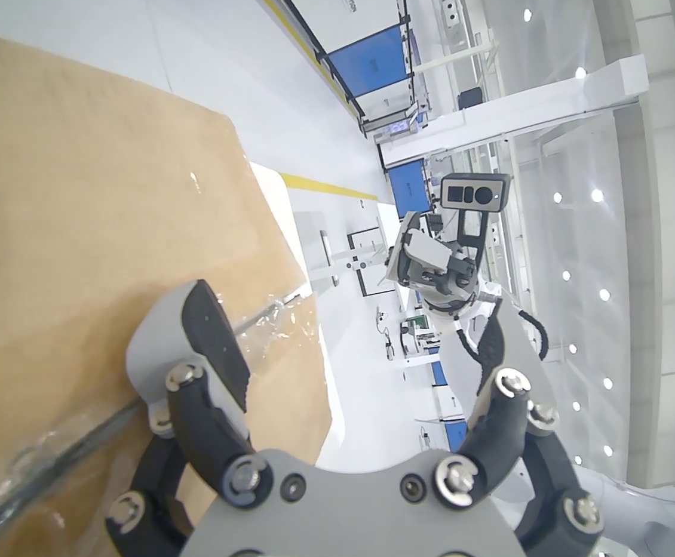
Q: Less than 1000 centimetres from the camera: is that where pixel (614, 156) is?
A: Yes
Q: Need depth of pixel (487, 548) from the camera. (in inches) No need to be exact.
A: That's 2 inches.
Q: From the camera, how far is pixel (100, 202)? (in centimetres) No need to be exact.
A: Depth: 10 centimetres.
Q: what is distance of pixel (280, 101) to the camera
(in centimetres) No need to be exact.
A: Its depth is about 215 centimetres.
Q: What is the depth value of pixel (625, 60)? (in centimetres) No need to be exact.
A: 332 centimetres, roughly.
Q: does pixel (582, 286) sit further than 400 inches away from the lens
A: No
